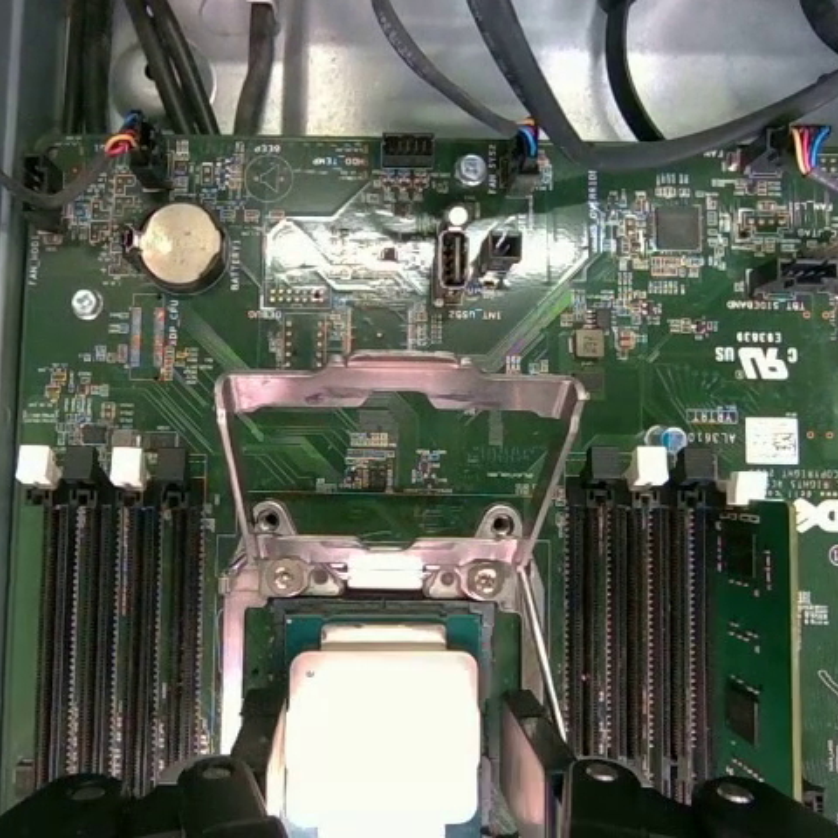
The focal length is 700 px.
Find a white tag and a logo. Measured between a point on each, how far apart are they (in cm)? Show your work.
White tag: pixel (774, 435), depth ~ 16.8 cm
Logo: pixel (828, 517), depth ~ 16.7 cm
Offset in the image plane ~ 2.4 cm
Depth offset = 16.8 - 16.7 = 0.1 cm
Distance = sqrt(offset in the image plane**2 + depth offset**2) = sqrt(2.4**2 + 0.1**2) = 2.4 cm
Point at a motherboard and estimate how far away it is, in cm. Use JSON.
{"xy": [636, 315], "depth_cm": 17.0}
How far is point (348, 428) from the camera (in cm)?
16.8
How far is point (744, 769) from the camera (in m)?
0.146
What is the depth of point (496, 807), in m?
0.157
